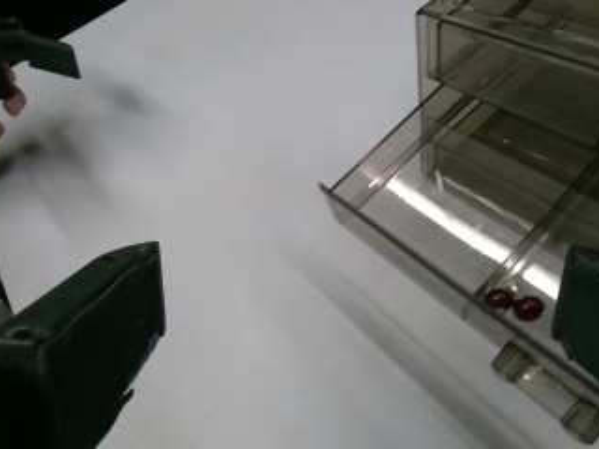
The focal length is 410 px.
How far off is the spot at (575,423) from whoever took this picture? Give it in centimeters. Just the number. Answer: 11.9
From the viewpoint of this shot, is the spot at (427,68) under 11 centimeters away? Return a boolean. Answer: False
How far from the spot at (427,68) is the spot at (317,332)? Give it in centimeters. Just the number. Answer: 13.8
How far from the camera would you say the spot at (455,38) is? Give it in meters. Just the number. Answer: 0.157
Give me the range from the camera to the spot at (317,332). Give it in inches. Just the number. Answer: 8.3
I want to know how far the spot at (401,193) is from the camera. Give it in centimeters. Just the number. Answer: 24.0
